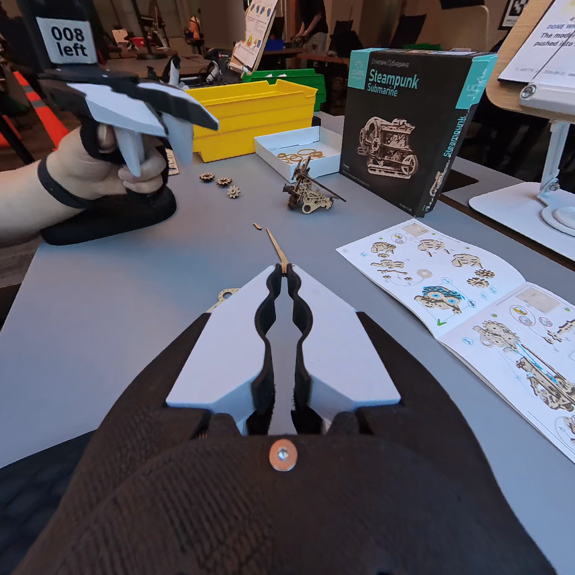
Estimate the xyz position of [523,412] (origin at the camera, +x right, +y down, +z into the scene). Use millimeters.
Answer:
(170, 90, 174)

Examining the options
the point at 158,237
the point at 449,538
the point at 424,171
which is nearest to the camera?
the point at 449,538

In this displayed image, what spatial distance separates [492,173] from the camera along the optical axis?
0.444m

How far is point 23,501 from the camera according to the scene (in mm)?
137

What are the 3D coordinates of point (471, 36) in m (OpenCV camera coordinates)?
(1.121, -1.532, 1.472)

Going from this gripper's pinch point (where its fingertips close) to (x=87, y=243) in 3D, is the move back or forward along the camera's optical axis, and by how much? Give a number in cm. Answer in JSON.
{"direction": "forward", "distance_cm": 18.6}

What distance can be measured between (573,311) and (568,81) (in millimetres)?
228

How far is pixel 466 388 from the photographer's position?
0.621ft

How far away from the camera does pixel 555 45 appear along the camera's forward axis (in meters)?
0.249

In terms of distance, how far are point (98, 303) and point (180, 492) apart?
0.287 metres

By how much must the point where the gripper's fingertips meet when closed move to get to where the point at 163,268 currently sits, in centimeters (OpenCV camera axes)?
(-15.2, -1.1, 14.5)

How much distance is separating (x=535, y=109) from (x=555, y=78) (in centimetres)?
2.6

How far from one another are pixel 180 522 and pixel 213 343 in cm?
4.6

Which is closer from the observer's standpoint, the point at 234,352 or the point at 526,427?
the point at 234,352

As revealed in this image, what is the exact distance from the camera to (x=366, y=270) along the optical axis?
280mm

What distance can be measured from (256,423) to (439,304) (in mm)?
200

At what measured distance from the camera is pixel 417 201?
13.39 inches

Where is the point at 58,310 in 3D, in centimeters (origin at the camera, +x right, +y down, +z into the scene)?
(-24.4, 2.4, 25.8)

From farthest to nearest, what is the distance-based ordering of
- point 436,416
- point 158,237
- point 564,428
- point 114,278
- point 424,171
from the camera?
point 158,237 > point 424,171 > point 114,278 > point 564,428 > point 436,416

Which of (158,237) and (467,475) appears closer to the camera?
(467,475)

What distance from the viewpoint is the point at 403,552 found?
1.52 inches

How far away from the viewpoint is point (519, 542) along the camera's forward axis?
0.138ft

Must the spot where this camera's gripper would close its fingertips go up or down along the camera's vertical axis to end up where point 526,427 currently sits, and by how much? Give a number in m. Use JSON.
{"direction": "down", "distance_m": 0.111}

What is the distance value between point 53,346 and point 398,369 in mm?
299

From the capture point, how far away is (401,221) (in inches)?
13.79

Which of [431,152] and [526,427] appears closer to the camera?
[526,427]

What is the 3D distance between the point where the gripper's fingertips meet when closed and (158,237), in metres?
0.270
